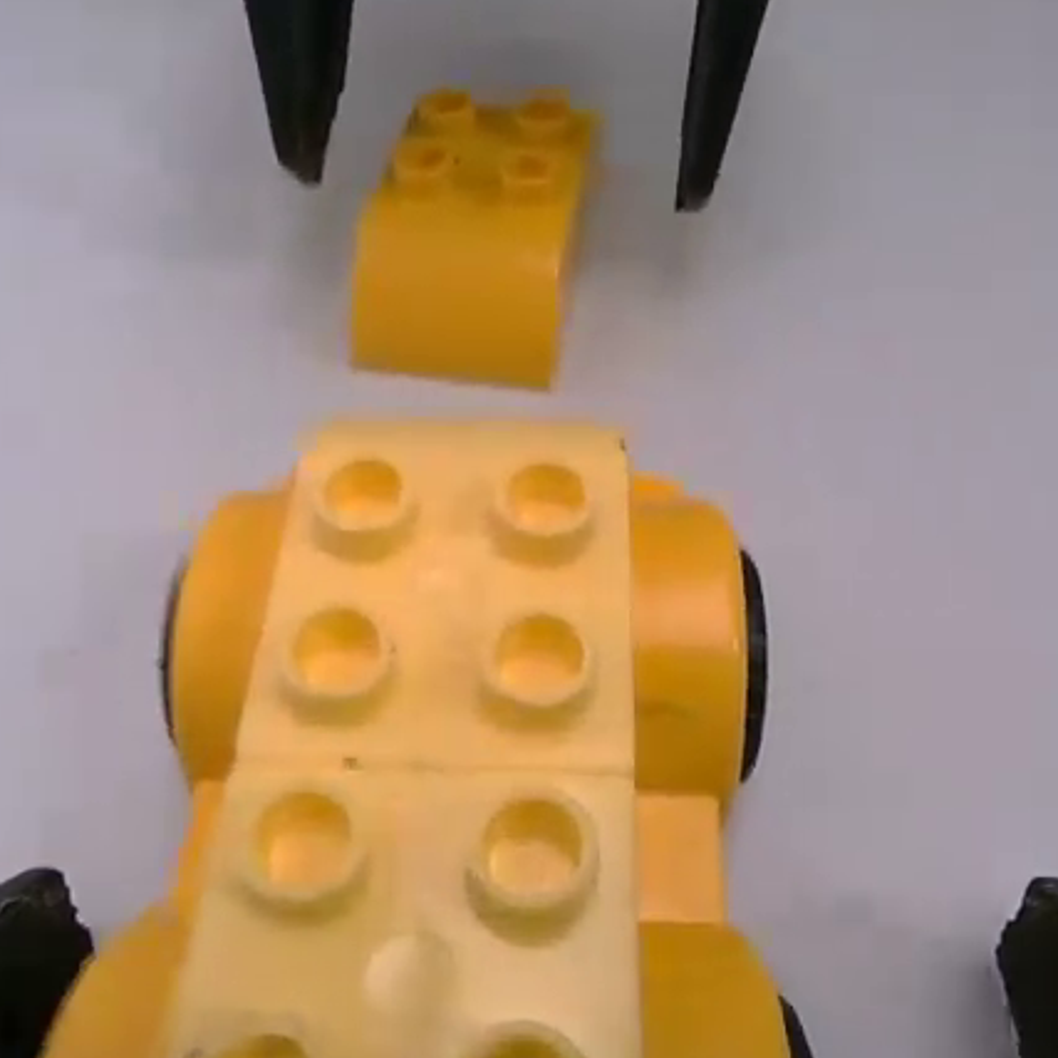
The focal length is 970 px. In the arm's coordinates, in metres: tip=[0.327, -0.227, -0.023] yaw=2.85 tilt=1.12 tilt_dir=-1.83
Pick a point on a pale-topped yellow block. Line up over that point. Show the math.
Pale-topped yellow block: at (407, 992)
Spot straight below the gripper: (541, 930)
Gap right in the image ≈ -0.008 m
Gap up in the image ≈ -0.013 m
Image right, in the arm's axes = (cos(yaw), sin(yaw)) = (cos(2.85), sin(2.85)) = (-0.958, 0.287)
Image up, in the arm's axes = (-sin(yaw), cos(yaw)) = (-0.287, -0.958)
Move = gap right × image right + gap up × image up = -0.008 × (-0.958, 0.287) + (-0.013) × (-0.287, -0.958) = (0.011, 0.010) m
Goal = tip + move = (0.327, -0.227) + (0.011, 0.010) = (0.338, -0.217) m
Distance to move = √(0.011² + 0.010²) = 0.015 m
Lined up already (within 0.02 m)? 0.015 < 0.02, so yes
